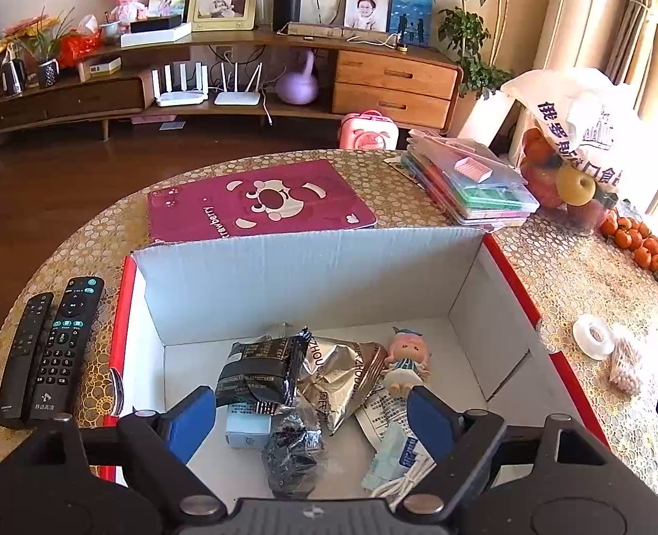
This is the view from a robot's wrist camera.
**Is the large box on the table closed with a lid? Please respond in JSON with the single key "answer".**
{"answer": "no"}

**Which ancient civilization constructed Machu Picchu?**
The Inca civilization

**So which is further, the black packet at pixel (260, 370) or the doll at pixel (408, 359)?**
The farther one is the doll.

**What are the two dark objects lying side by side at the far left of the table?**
They are two remote controls.

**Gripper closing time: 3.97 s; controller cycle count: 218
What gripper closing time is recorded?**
3.97 s

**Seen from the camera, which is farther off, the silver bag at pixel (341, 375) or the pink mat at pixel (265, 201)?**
The pink mat.

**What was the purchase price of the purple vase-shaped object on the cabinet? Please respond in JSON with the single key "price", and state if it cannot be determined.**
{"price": "cannot be determined from the photo"}

